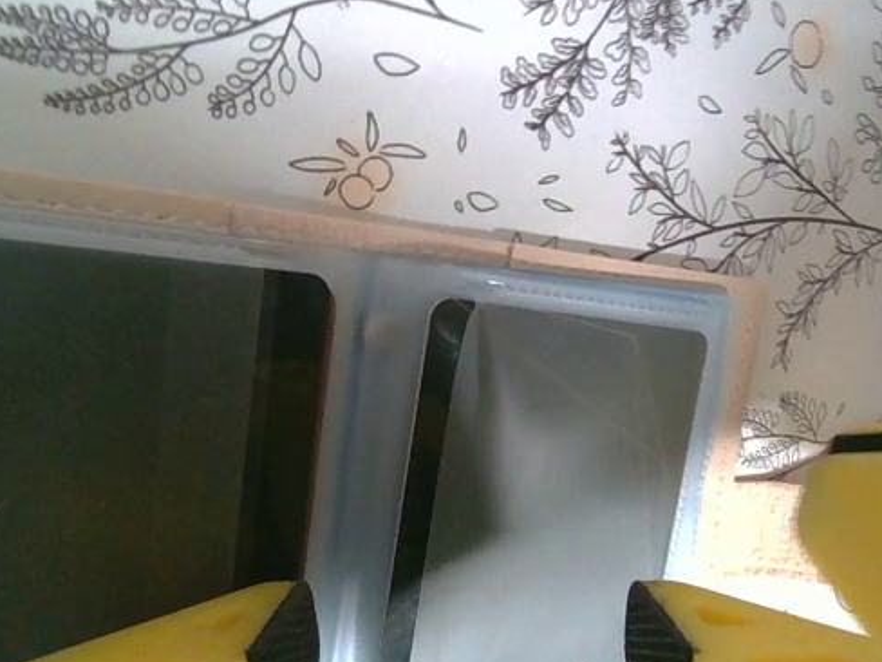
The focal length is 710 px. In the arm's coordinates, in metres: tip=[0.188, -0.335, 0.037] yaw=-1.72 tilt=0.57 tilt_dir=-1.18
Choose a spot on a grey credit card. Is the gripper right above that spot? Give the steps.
Grey credit card: pixel (579, 520)
Going straight down, the gripper lands at: (427, 572)
Error right in the image ≈ 0.028 m
Error up in the image ≈ 0.002 m
Image right, in the arm's axes = (cos(yaw), sin(yaw)) = (cos(-1.72), sin(-1.72)) = (-0.149, -0.989)
Image up, in the arm's axes = (-sin(yaw), cos(yaw)) = (0.989, -0.149)
Move = error right · image right + error up · image up = 0.028 · (-0.149, -0.989) + 0.002 · (0.989, -0.149) = (-0.002, -0.028) m
Goal = tip + move = (0.188, -0.335) + (-0.002, -0.028) = (0.186, -0.363) m
Length of the move = √((-0.002)² + (-0.028)²) = 0.028 m
Lined up (within 0.02 m)? 0.028 ≥ 0.02, so no
